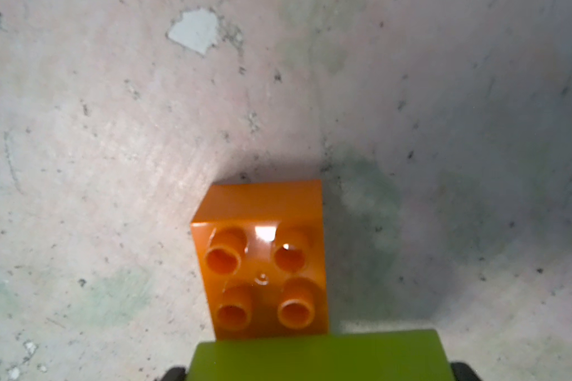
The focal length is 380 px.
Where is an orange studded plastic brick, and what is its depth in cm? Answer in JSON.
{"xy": [261, 267], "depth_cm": 8.6}
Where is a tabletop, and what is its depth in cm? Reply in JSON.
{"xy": [1, 82], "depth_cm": 9.9}
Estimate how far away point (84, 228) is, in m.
0.116
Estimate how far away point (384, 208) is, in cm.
11.1
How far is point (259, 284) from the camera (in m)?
0.087
